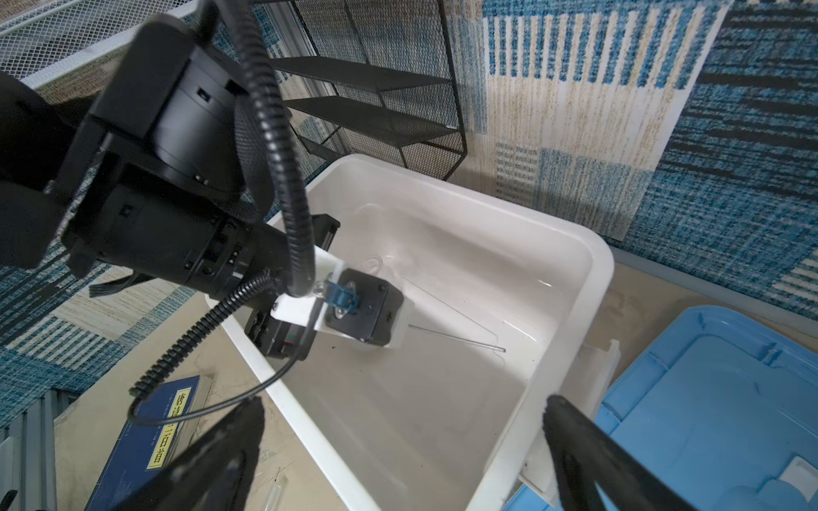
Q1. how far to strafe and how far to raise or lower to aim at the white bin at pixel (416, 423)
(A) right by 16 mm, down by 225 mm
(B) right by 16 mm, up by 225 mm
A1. A

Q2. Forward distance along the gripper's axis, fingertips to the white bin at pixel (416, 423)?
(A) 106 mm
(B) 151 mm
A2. B

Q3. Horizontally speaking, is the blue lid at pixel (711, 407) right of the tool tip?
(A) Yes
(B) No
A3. A

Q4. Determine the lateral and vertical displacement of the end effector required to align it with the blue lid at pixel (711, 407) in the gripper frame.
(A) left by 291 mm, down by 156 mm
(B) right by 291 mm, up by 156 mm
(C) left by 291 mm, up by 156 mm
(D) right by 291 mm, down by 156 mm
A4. D

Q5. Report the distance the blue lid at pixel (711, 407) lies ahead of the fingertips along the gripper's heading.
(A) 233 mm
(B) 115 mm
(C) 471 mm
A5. B

